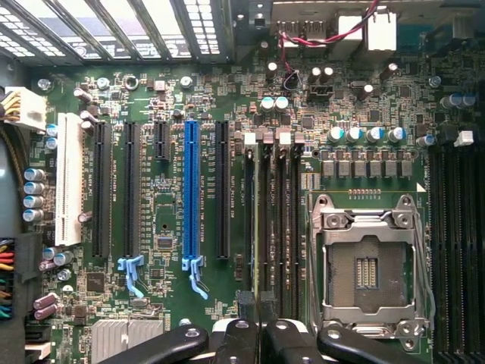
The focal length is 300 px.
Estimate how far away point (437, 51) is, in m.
0.203
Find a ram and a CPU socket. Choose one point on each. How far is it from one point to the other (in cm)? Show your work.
Ram: pixel (255, 227), depth ≈ 19.8 cm
CPU socket: pixel (367, 266), depth ≈ 19.8 cm
Difference in the image plane ≈ 7.9 cm
Depth difference = 19.8 - 19.8 = 0.0 cm
Distance = √(difference in the image plane² + depth difference²) = √(7.9² + 0.0²) = 7.9 cm
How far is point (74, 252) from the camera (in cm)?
20.5
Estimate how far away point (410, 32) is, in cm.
19.8
